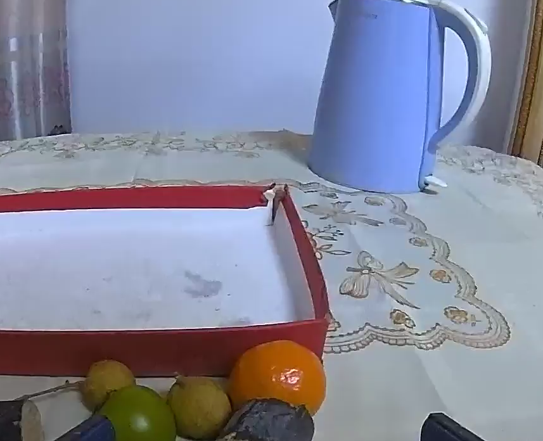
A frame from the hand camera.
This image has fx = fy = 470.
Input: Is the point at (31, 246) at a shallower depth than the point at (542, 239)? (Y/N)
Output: Y
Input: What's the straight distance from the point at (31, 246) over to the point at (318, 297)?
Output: 23.5 cm
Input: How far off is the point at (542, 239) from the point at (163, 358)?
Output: 42.3 cm
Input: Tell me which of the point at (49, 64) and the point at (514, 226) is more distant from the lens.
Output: the point at (49, 64)
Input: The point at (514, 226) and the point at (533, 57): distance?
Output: 55.4 cm
